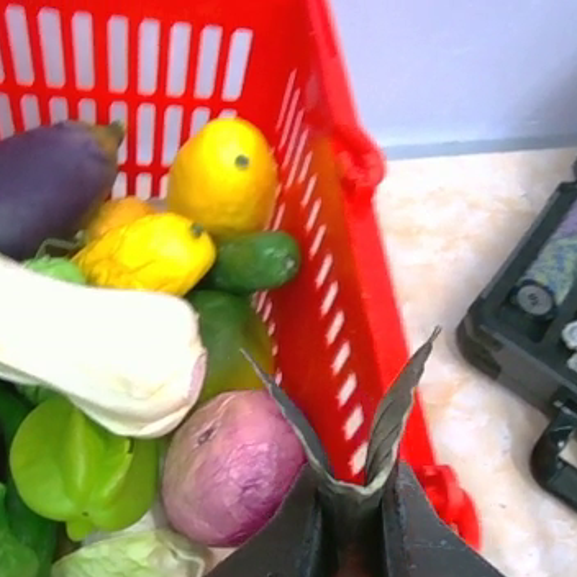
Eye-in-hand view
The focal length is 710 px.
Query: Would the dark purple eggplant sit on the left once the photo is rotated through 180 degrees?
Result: No.
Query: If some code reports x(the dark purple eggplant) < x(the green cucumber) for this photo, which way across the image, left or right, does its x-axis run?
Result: Right.
